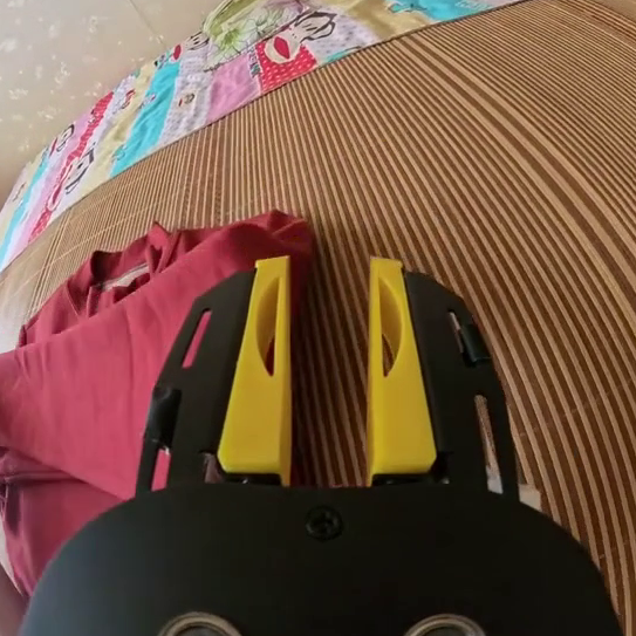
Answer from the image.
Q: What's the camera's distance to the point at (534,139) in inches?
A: I'd say 9.8 inches.
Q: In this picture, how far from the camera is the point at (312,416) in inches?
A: Close to 9.5 inches.
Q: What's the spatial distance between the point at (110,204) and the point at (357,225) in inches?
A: Just about 19.9 inches.
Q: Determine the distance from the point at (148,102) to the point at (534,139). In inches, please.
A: My estimate is 38.9 inches.
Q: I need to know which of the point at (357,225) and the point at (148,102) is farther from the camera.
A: It would be the point at (148,102).
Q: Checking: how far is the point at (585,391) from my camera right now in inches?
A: 6.8 inches.
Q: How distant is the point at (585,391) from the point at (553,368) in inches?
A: Around 1.1 inches, point to point.
